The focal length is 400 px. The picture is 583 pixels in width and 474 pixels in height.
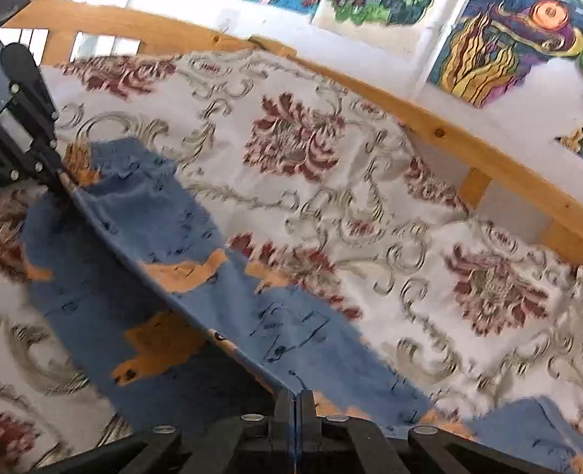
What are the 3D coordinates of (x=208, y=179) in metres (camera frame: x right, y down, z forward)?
(-0.102, -0.073, 0.496)

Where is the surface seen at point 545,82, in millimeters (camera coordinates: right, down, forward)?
(508, -339, 672)

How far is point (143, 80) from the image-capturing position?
0.489m

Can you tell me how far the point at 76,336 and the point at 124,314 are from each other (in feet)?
0.123

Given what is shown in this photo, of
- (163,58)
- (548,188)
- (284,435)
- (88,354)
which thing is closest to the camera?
(284,435)

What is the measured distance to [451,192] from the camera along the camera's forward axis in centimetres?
68.2

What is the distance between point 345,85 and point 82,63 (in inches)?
21.34

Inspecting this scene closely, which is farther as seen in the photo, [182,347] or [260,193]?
[260,193]

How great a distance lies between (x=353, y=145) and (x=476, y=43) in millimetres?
410

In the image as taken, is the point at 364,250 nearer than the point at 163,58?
Yes

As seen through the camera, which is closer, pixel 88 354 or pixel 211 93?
pixel 88 354

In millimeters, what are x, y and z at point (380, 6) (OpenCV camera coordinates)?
(195, -533, 808)

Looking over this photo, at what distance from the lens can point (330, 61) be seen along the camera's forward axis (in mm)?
889

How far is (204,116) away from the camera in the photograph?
0.522 m

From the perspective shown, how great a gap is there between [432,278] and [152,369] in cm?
36.1

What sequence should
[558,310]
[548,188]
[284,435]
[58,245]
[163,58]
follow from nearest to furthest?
[284,435] < [58,245] < [558,310] < [163,58] < [548,188]

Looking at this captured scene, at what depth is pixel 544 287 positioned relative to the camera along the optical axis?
51.3 cm

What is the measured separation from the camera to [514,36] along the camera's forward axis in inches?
26.86

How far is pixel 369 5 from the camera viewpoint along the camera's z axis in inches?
32.18

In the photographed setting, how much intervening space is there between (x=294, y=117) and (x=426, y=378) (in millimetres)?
434

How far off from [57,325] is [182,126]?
1.045 ft

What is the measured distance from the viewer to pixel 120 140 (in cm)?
40.3

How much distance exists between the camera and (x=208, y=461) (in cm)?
6.8
